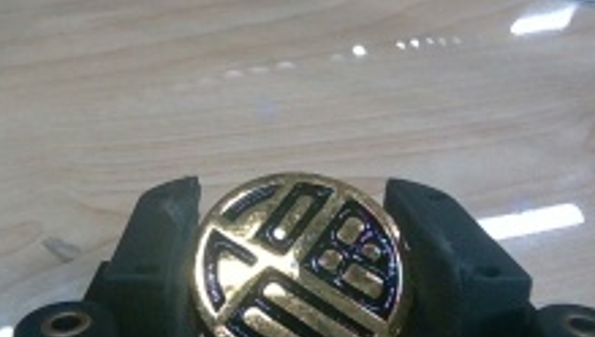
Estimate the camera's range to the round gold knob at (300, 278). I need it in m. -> approximately 0.078m
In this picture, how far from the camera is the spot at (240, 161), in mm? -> approximately 169mm
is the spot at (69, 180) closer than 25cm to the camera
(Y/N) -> Y
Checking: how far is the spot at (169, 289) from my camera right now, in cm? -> approximately 7.3cm
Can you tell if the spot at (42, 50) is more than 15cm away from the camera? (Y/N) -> Y
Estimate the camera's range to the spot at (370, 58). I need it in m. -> approximately 0.206m
